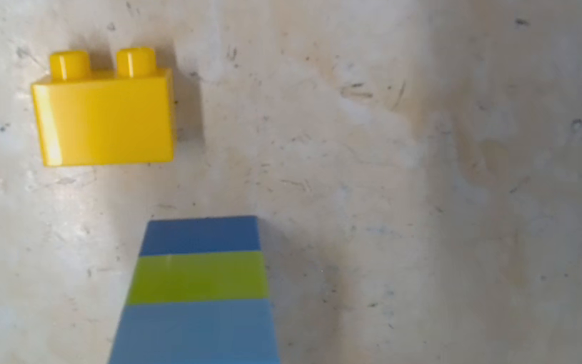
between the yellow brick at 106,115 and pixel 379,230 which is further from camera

pixel 379,230

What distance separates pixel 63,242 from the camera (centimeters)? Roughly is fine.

13

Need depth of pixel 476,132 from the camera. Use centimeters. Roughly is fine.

14

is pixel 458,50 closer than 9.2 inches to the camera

Yes

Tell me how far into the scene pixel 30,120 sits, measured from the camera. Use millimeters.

118

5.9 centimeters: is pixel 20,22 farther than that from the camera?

Yes

